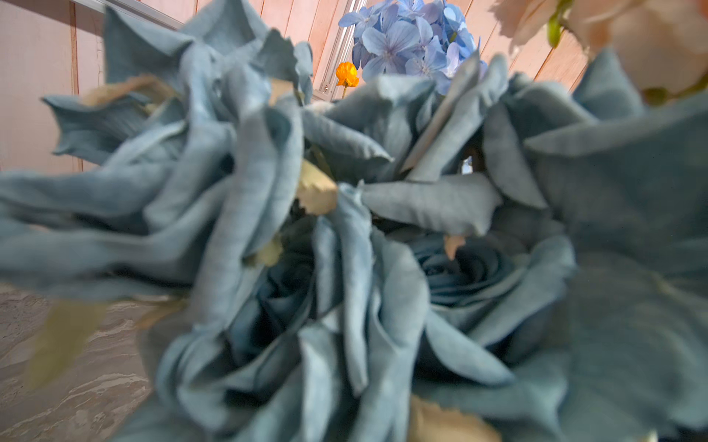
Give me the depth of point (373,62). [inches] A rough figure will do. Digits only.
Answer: 8
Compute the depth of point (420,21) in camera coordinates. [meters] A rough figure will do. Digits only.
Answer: 0.20
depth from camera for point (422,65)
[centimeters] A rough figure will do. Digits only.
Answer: 19
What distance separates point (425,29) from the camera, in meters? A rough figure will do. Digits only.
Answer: 0.20
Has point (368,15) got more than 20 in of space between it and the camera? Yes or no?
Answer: No.
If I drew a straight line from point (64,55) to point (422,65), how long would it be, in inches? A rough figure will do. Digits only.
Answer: 18
